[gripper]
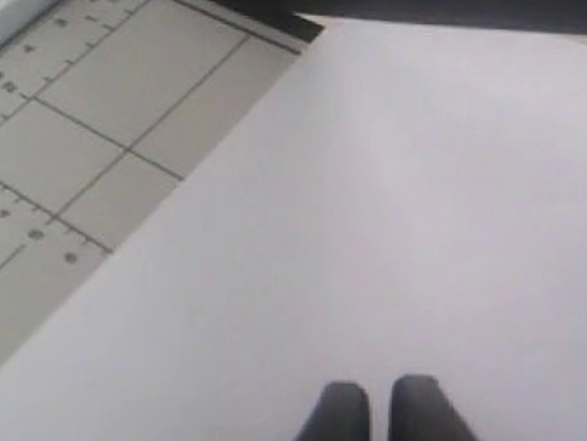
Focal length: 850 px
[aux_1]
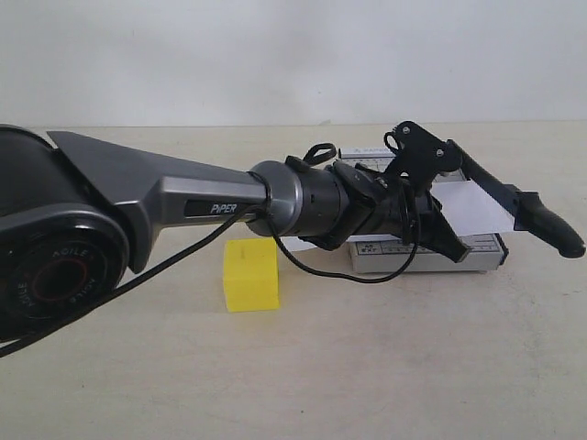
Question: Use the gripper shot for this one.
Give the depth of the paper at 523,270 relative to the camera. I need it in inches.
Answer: 5.9 inches

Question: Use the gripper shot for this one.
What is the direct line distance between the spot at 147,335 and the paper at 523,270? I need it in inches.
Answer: 2.7 inches

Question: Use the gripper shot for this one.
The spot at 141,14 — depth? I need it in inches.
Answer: 8.3 inches

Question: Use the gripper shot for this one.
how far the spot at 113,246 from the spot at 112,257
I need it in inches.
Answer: 0.1 inches

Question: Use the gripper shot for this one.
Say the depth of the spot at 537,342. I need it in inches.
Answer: 5.5 inches

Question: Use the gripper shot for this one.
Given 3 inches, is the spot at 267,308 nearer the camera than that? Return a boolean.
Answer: false

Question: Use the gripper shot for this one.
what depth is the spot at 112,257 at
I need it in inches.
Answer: 6.7 inches

